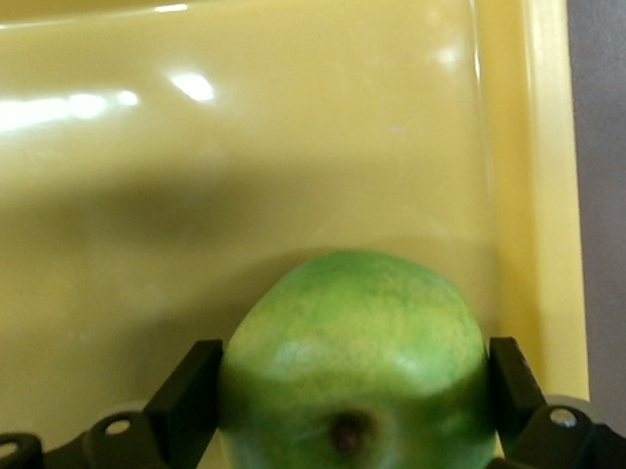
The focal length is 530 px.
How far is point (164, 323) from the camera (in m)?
0.202
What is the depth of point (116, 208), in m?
0.199
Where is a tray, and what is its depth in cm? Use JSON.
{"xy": [216, 90], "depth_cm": 19.3}
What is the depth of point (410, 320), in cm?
13.7
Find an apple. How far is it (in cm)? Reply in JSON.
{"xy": [353, 378], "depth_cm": 12.8}
